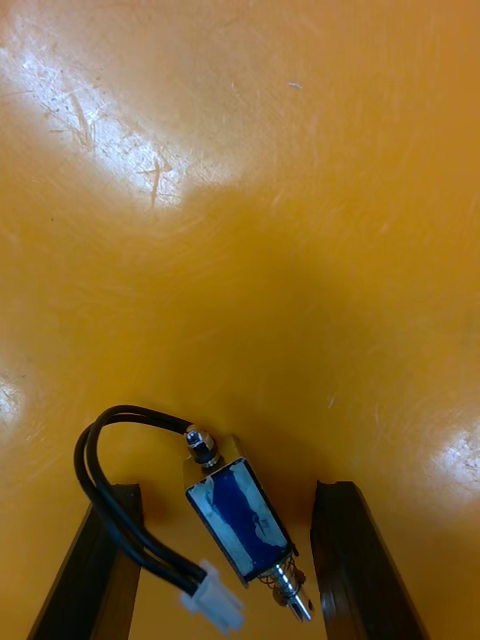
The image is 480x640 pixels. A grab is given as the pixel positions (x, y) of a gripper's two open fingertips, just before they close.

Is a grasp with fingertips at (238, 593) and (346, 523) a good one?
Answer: Yes

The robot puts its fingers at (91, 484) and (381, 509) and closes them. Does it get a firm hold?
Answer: No

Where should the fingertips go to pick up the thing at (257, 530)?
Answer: [[122, 409], [362, 599]]

